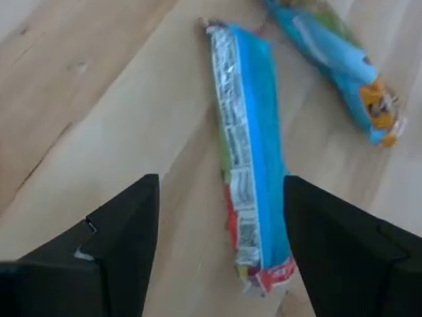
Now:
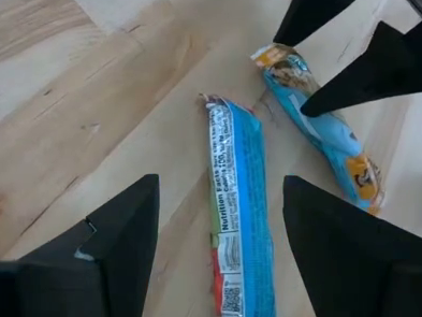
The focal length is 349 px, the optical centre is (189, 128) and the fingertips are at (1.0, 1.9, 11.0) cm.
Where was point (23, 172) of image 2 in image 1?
[9, 123]
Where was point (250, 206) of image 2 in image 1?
[262, 138]
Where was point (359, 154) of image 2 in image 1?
[374, 81]
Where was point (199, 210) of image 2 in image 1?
[208, 146]
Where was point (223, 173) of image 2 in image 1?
[231, 105]
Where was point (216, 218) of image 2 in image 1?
[226, 154]
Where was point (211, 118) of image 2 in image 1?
[213, 45]
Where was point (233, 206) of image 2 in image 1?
[243, 140]
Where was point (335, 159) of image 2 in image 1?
[347, 88]
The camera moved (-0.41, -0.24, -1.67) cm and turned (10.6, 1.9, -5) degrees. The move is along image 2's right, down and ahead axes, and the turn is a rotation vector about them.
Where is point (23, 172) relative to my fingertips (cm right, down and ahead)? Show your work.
Match in image 1: (9, 123)
Lens distortion: small
Without the rotation = (9, 123) rotated by (-10.6, -1.9, 5) degrees = (-10, 172)
Disparity in x = -10 − 23 = -33 px
Pixels from centre = -10 − 189 = -199 px
Depth = (focal length × move right − pixels from centre × move ahead) / disparity = (349 × (-0.41) − (-199) × (-1.67)) / (-33) = (-143.09 − 332.33) / (-33) = -475.42 / (-33) = 14.4 cm
Right of the camera = (x − centre x) × depth / focal length = (23 − 189) × 14.4 / 349 = -6.8 cm
Down from the camera = (y − centre y) × depth / focal length = (172 − 128) × 14.4 / 349 = 1.8 cm
Offset = (right, down, depth) − fingertips = (-6.8, 1.8, 14.4) − (1.0, 1.9, 11.0) = (-7.8, -0.1, 3.4) cm
Between the fingers? no
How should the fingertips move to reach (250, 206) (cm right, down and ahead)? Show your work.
Match in image 1: (262, 138)
Lens distortion: small
Without the rotation = (262, 138) rotated by (-10.6, -1.9, 5) degrees = (248, 209)
Disparity in y = 209 − 206 = 3 px, too small to triangulate
Depth by eye ≈ 16.6 cm
Right of the camera = (x − centre x) × depth / focal length = (250 − 189) × 16.6 / 349 = 2.9 cm
Down from the camera = (y − centre y) × depth / focal length = (206 − 128) × 16.6 / 349 = 3.7 cm
Offset = (right, down, depth) − fingertips = (2.9, 3.7, 16.6) − (1.0, 1.9, 11.0) = (1.9, 1.8, 5.6) cm
Between the fingers? no
